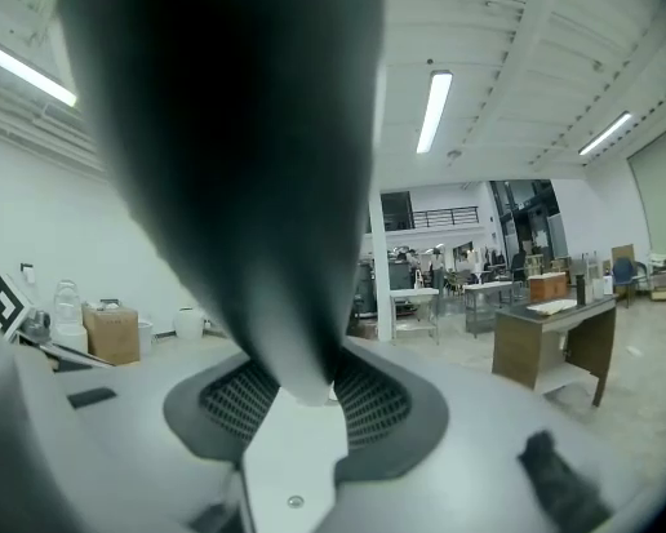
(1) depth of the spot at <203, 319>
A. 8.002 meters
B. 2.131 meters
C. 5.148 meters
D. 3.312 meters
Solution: D.
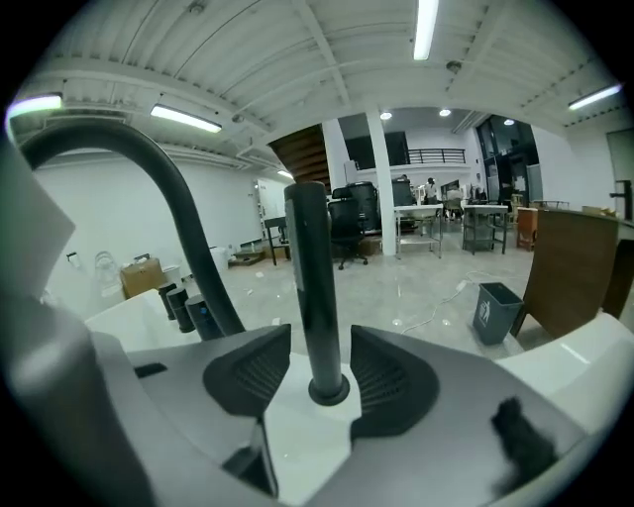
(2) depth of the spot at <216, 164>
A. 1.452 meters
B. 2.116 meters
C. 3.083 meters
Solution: C.
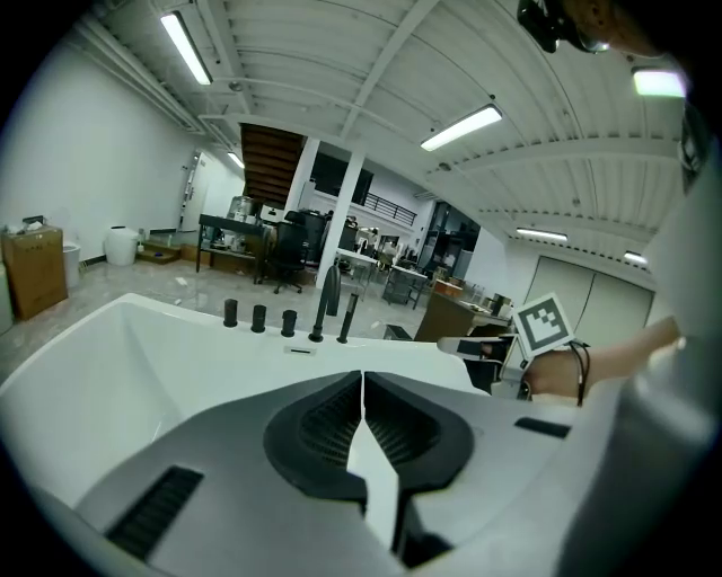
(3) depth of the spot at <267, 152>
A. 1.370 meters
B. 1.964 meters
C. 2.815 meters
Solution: C.
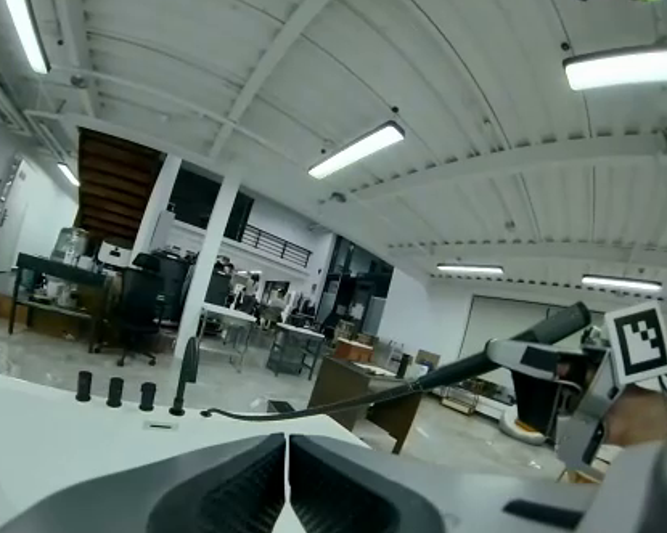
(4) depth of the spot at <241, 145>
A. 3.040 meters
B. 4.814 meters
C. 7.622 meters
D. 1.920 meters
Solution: A.
